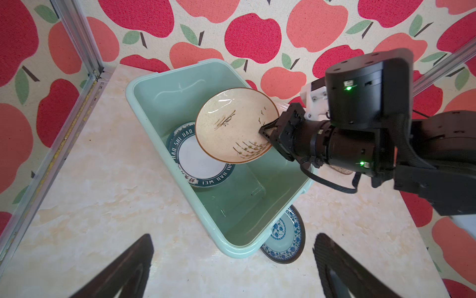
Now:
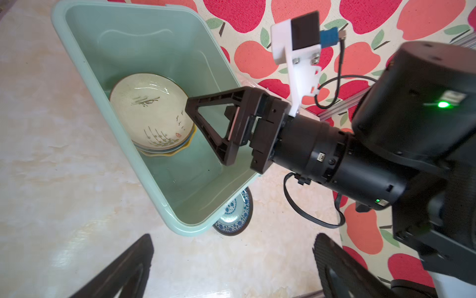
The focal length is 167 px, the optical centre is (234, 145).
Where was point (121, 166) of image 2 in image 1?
[176, 199]
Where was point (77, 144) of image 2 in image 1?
[143, 184]
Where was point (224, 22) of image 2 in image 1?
[247, 59]
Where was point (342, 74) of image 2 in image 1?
hidden
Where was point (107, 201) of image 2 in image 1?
[167, 231]
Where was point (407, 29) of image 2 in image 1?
[452, 4]
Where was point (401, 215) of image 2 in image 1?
moved
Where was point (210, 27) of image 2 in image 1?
[235, 67]
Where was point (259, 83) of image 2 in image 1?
[289, 103]
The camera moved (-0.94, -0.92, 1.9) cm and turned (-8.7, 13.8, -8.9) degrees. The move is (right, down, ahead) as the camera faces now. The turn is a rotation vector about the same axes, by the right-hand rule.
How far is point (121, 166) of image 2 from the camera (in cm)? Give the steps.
In image 1: (176, 199)
Lens distortion: small
Without the rotation = (176, 199) rotated by (8.7, -13.8, 8.9) degrees = (122, 163)
Parallax in y = 163 - 166 = -3 px, too small to triangulate
Depth by eye ~ 36.8 cm
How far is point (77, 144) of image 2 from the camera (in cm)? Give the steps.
In image 1: (143, 184)
Lens distortion: small
Without the rotation = (143, 184) rotated by (8.7, -13.8, 8.9) degrees = (80, 142)
Parallax in x = 80 - 77 = 3 px, too small to triangulate
Depth by eye ~ 33.9 cm
